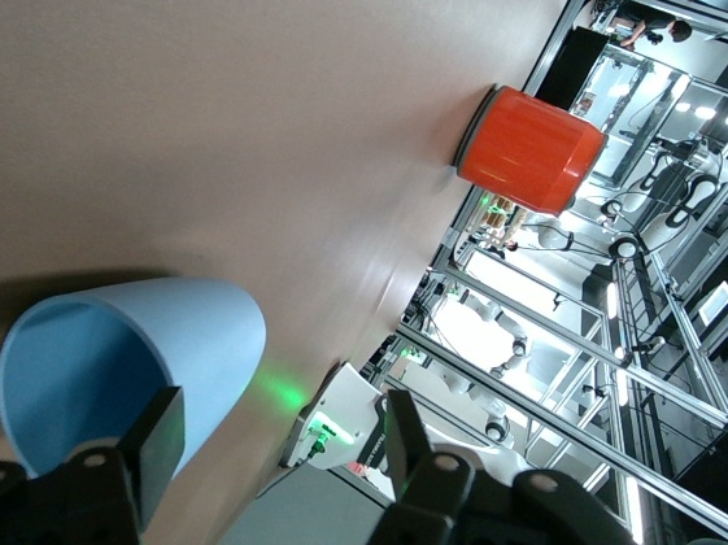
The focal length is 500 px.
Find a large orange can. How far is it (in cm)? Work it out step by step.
Location: (527, 152)
Edges: (506, 196), (551, 106)
Span in the image = sqrt((551 - 506)^2 + (196 - 106)^2) = 101 px
Real span: about 16.7 cm
Distance = focal length * real span / span in the image = 500 * 16.7 / 101 = 82.7 cm
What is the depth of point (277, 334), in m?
0.480
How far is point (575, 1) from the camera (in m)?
1.652
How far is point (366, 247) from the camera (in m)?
0.634
